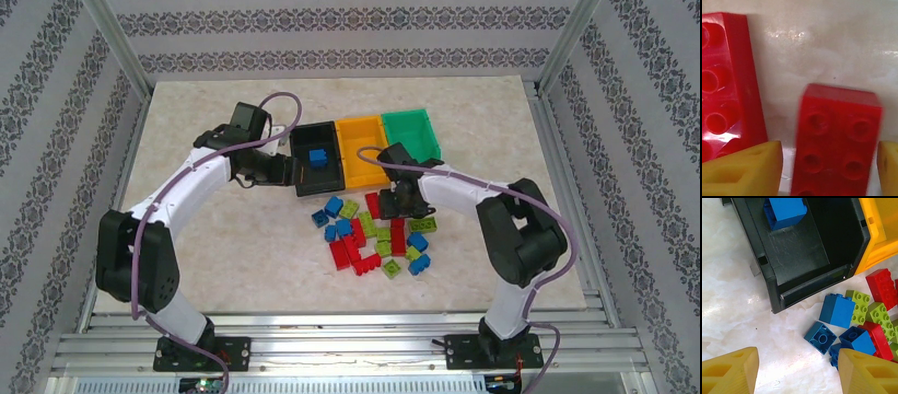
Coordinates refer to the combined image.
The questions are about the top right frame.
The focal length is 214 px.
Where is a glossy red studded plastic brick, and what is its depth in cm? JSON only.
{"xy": [838, 139], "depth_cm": 8.0}
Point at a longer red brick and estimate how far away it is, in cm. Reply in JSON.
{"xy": [707, 85], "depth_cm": 8.1}
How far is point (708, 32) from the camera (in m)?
0.08
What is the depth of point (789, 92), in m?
0.10
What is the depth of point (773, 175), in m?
0.08
